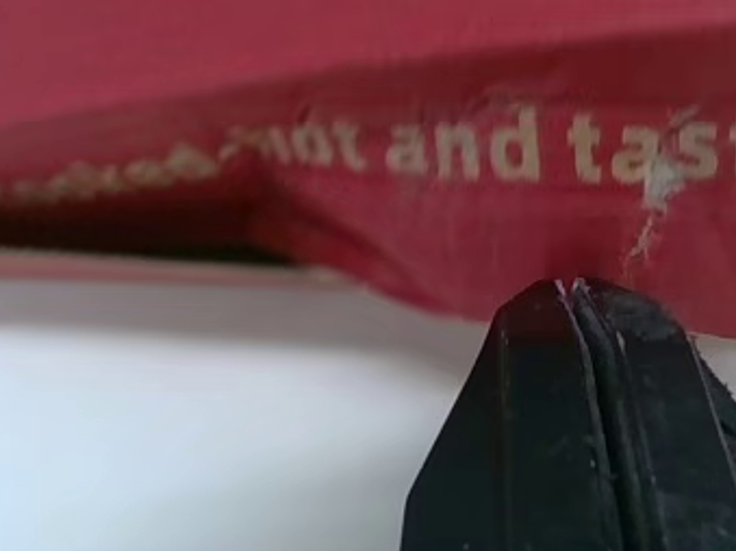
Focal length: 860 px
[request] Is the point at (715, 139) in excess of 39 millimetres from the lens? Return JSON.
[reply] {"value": true}
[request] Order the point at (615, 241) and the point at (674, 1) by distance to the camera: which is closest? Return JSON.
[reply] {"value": "point at (674, 1)"}
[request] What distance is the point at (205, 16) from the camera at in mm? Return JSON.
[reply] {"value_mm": 102}
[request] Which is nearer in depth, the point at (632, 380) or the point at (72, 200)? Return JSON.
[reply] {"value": "point at (632, 380)"}
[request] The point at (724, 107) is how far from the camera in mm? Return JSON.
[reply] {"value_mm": 76}
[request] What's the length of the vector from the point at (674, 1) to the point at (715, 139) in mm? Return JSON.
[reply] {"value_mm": 14}
